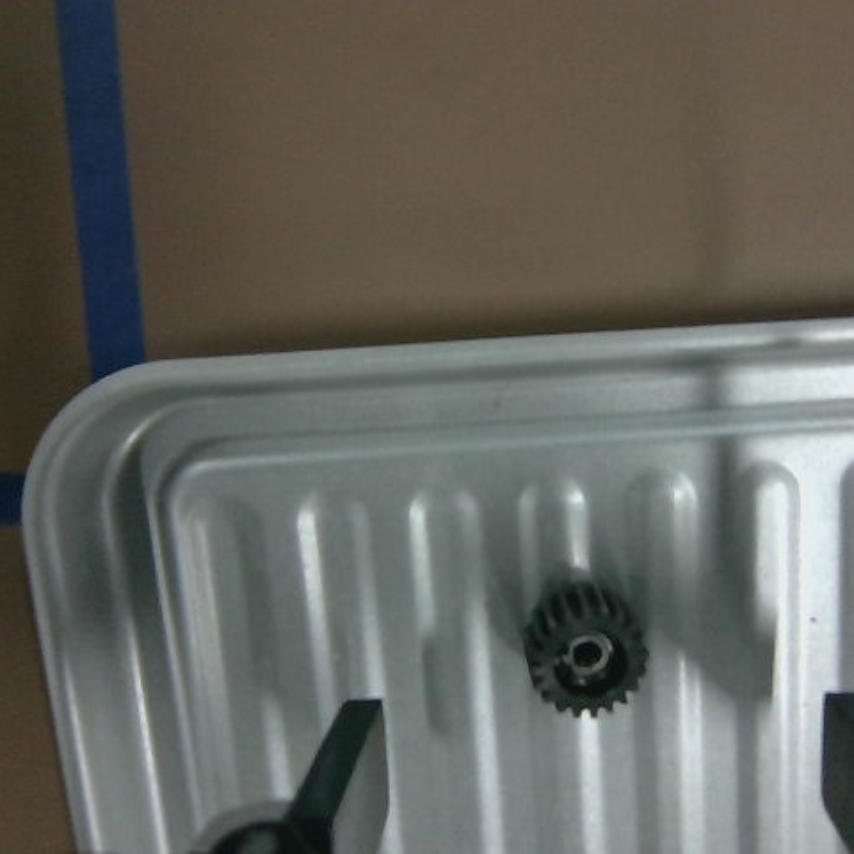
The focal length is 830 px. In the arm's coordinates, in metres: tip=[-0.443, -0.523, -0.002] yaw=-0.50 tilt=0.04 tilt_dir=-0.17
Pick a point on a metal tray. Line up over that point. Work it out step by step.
Metal tray: at (77, 534)
Spot straight below the gripper: (597, 713)
Error right in the image: about -0.096 m
Error up in the image: about 0.040 m
Image right, in the arm's axes = (cos(yaw), sin(yaw)) = (cos(-0.50), sin(-0.50)) = (0.878, -0.479)
Image up, in the arm's axes = (-sin(yaw), cos(yaw)) = (0.479, 0.878)
Move = error right * image right + error up * image up = -0.096 * (0.878, -0.479) + 0.040 * (0.479, 0.878) = (-0.065, 0.081) m
Target = tip + move = (-0.443, -0.523) + (-0.065, 0.081) = (-0.508, -0.442) m
Distance to move = sqrt((-0.065)^2 + 0.081^2) = 0.104 m
Lined up already (within 0.02 m)? 0.104 >= 0.02, so no
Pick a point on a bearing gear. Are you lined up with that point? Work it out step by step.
Bearing gear: at (584, 655)
Spot straight below the gripper: (597, 713)
Error right in the image: about -0.003 m
Error up in the image: about 0.016 m
Image right, in the arm's axes = (cos(yaw), sin(yaw)) = (cos(-0.50), sin(-0.50)) = (0.878, -0.479)
Image up, in the arm's axes = (-sin(yaw), cos(yaw)) = (0.479, 0.878)
Move = error right * image right + error up * image up = -0.003 * (0.878, -0.479) + 0.016 * (0.479, 0.878) = (0.005, 0.015) m
Target = tip + move = (-0.443, -0.523) + (0.005, 0.015) = (-0.438, -0.508) m
Distance to move = sqrt(0.005^2 + 0.015^2) = 0.016 m
Lined up (within 0.02 m)? 0.016 < 0.02, so yes
